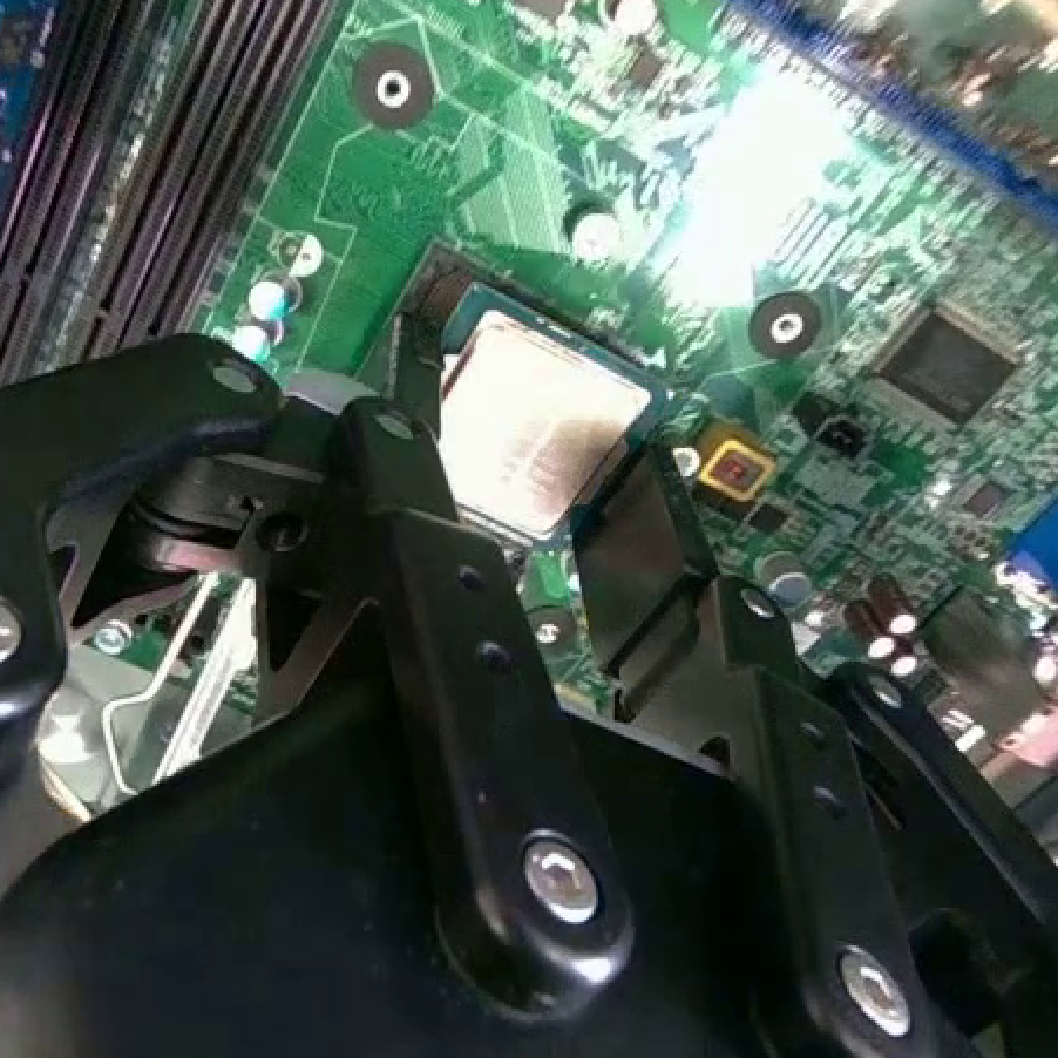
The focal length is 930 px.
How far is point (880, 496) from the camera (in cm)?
17.5
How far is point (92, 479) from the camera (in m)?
0.084
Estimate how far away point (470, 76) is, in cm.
13.8
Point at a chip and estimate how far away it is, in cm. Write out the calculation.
Pixel: (939, 360)
Edges: (920, 403), (972, 331)
Apparent size = √((972 − 920)² + (403 − 331)²) = 89 px
True size ≈ 1.4 cm
Distance from the camera = focal length × true size ÷ apparent size = 930 × 1.4 ÷ 89 = 14.6 cm
